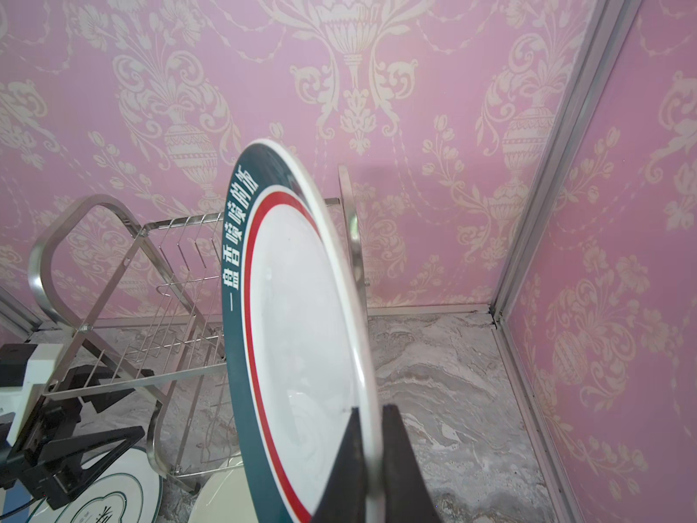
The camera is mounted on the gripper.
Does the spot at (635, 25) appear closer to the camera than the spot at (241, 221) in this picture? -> No
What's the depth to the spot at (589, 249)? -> 41.7 centimeters
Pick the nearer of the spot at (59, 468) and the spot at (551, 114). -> The spot at (59, 468)
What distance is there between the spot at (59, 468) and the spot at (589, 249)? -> 69.1 centimeters
